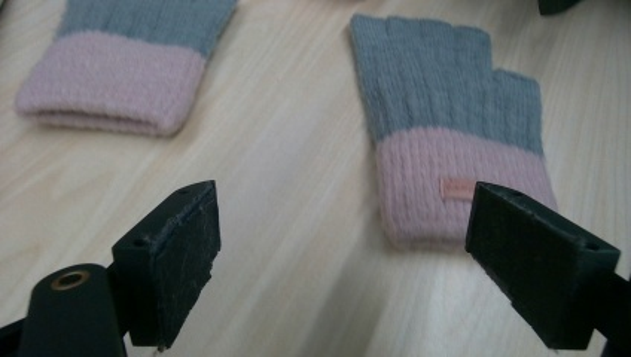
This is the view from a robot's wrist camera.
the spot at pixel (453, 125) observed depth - 16.2 cm
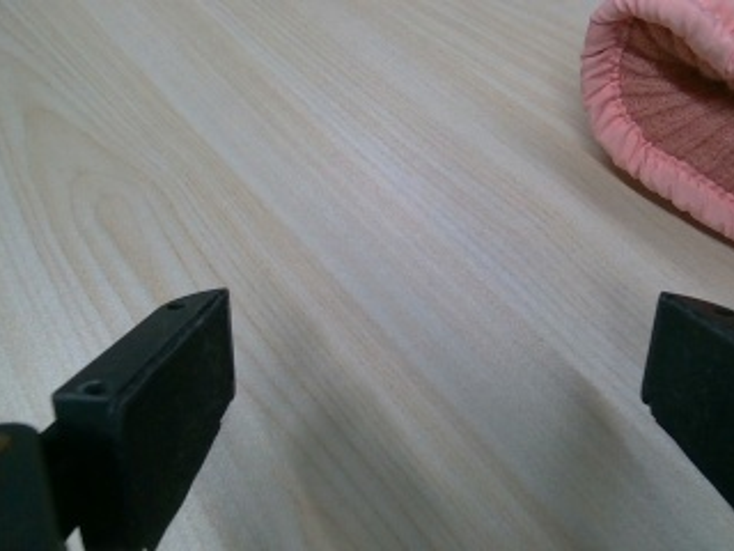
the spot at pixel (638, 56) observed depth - 11.9 cm
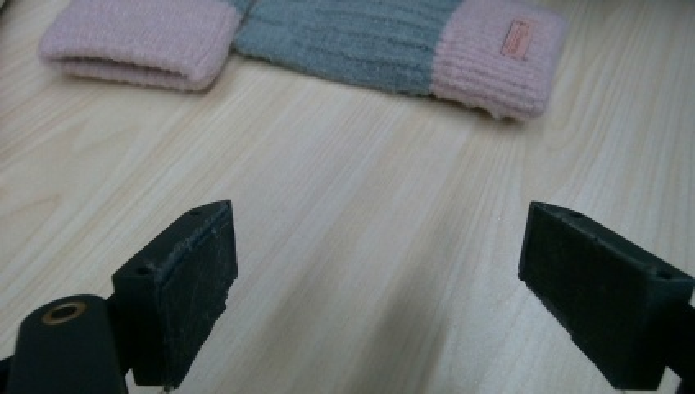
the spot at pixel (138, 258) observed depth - 6.6 cm
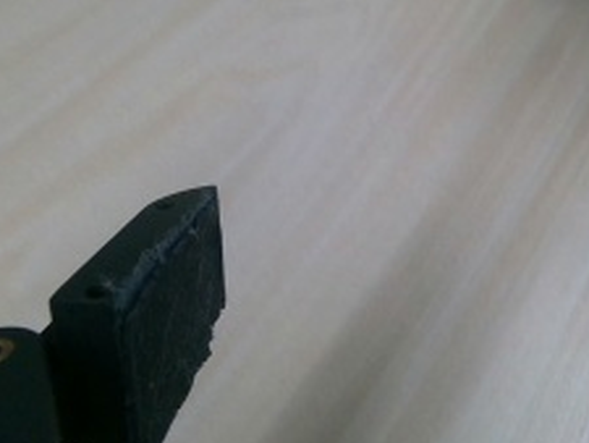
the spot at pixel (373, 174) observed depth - 19.9 cm
